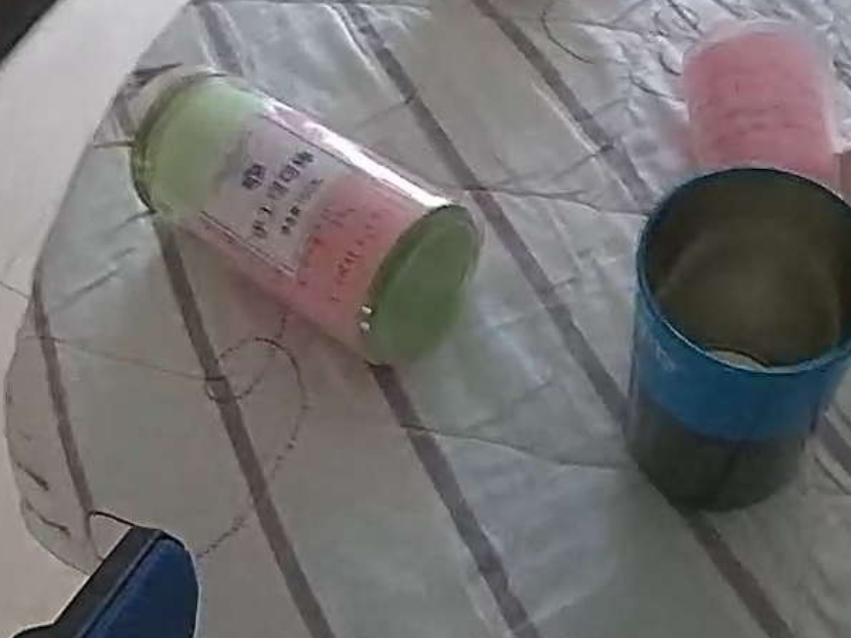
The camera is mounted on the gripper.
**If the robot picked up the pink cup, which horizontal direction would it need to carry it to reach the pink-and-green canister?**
Left

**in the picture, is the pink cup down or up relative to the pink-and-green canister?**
Up

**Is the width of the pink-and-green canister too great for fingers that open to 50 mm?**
Yes

